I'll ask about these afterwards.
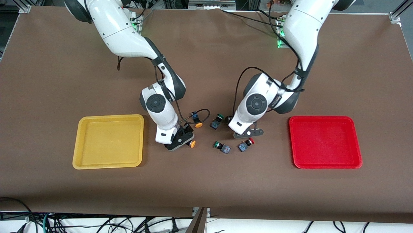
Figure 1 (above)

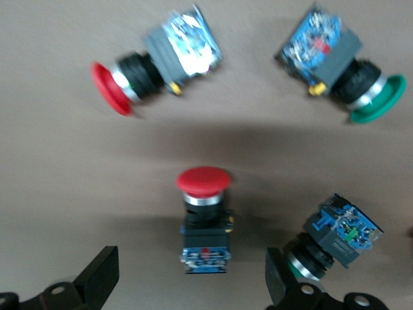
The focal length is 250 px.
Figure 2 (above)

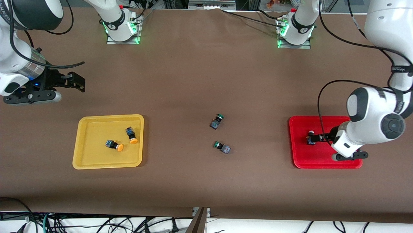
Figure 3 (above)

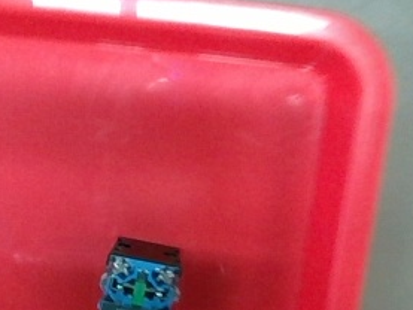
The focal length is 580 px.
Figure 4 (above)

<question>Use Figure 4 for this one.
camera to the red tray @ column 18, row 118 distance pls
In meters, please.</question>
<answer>Around 0.275 m</answer>
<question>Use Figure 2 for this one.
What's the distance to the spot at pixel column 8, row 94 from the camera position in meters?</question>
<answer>Around 0.185 m</answer>
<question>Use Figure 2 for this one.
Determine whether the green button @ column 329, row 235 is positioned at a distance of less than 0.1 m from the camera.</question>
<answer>Nope</answer>
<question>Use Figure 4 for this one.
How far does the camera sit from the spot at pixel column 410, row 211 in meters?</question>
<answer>Around 0.294 m</answer>
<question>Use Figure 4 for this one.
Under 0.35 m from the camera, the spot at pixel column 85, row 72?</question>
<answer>Yep</answer>
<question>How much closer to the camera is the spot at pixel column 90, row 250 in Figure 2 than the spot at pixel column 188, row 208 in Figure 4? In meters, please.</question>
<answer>0.068 m</answer>
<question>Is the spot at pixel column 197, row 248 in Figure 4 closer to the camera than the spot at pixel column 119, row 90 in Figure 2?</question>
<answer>Nope</answer>
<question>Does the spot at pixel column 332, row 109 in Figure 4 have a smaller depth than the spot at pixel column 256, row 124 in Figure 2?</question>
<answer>Nope</answer>
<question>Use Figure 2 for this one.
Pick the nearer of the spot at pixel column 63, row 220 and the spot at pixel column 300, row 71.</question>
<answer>The spot at pixel column 300, row 71</answer>
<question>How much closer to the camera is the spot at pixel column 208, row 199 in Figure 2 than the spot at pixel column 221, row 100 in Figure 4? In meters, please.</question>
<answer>0.101 m</answer>
